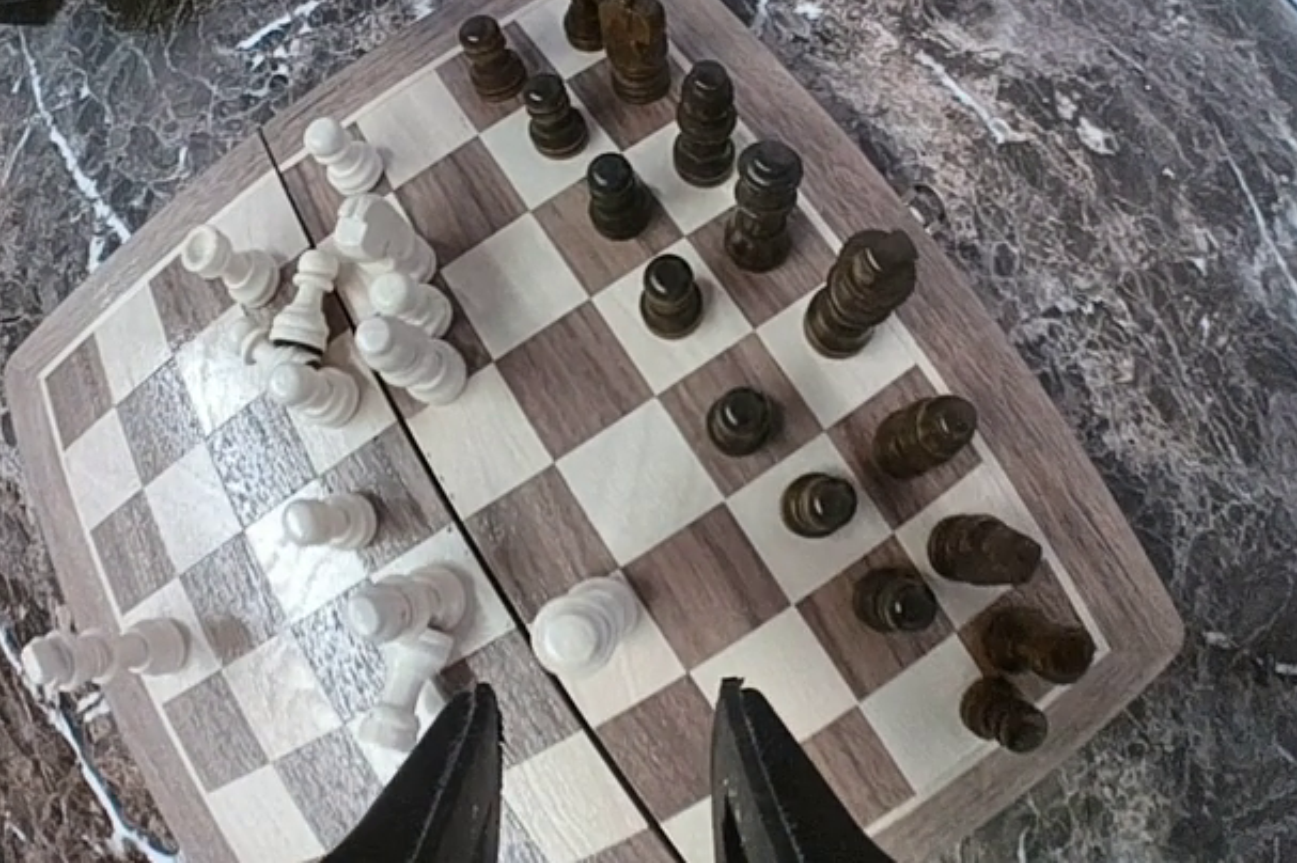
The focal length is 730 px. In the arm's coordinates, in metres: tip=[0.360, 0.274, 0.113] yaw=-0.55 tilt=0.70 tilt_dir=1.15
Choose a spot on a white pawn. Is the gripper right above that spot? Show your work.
White pawn: pixel (208, 255)
Spot straight below the gripper: (641, 644)
Gap right in the picture ≈ -0.110 m
Gap up in the picture ≈ 0.095 m
Picture right, in the arm's axes = (cos(yaw), sin(yaw)) = (cos(-0.55), sin(-0.55)) = (0.853, -0.523)
Picture up, in the arm's axes = (-sin(yaw), cos(yaw)) = (0.523, 0.853)
Move = gap right × picture right + gap up × picture up = -0.110 × (0.853, -0.523) + 0.095 × (0.523, 0.853) = (-0.044, 0.139) m
Goal = tip + move = (0.360, 0.274) + (-0.044, 0.139) = (0.316, 0.413) m
Distance to move = √((-0.044)² + 0.139²) = 0.146 m
Lined up (within 0.02 m)? 0.146 ≥ 0.02, so no
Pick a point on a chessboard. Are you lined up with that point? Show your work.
Chessboard: pixel (569, 468)
Spot straight below the gripper: (641, 644)
Gap right in the picture ≈ -0.017 m
Gap up in the picture ≈ 0.043 m
Picture right, in the arm's axes = (cos(yaw), sin(yaw)) = (cos(-0.55), sin(-0.55)) = (0.853, -0.523)
Picture up, in the arm's axes = (-sin(yaw), cos(yaw)) = (0.523, 0.853)
Move = gap right × picture right + gap up × picture up = -0.017 × (0.853, -0.523) + 0.043 × (0.523, 0.853) = (0.008, 0.046) m
Goal = tip + move = (0.360, 0.274) + (0.008, 0.046) = (0.368, 0.320) m
Distance to move = √(0.008² + 0.046²) = 0.047 m
Lined up (within 0.02 m)? 0.047 ≥ 0.02, so no
